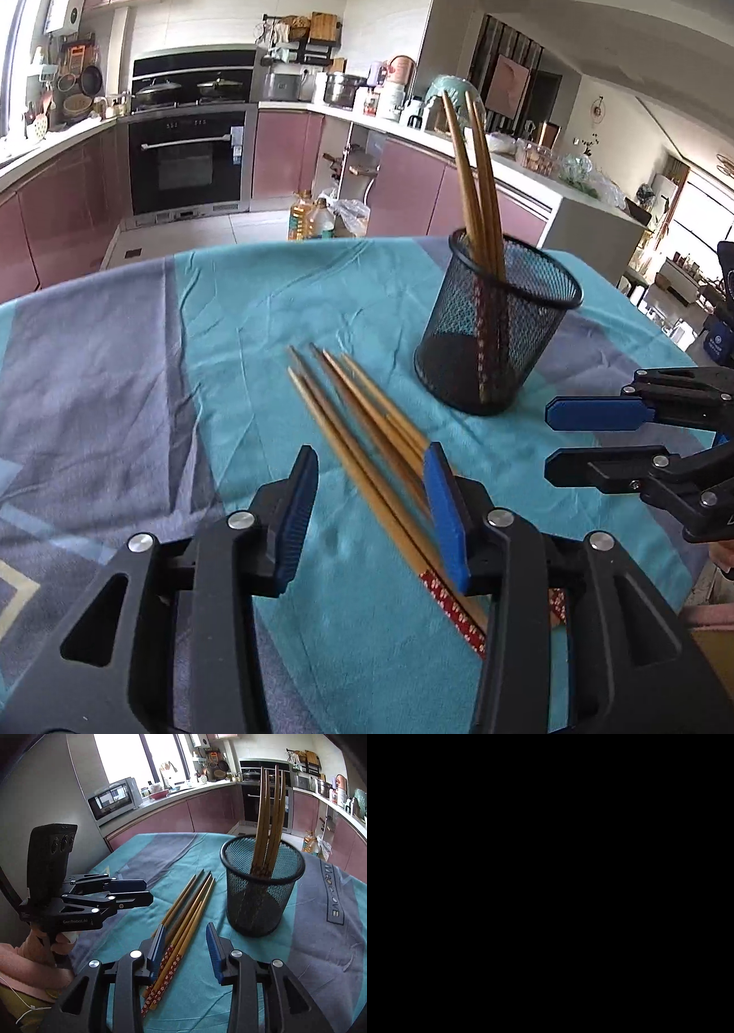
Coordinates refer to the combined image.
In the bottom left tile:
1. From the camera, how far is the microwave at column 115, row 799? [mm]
Around 677 millimeters
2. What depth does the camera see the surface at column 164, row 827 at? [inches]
Around 34.8 inches
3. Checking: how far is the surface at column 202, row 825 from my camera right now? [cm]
Around 124.3 centimeters
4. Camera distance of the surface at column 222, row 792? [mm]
Around 1378 millimeters
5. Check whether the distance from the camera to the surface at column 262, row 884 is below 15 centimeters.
Yes
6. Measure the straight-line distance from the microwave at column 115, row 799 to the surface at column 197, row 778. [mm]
Around 1683 millimeters
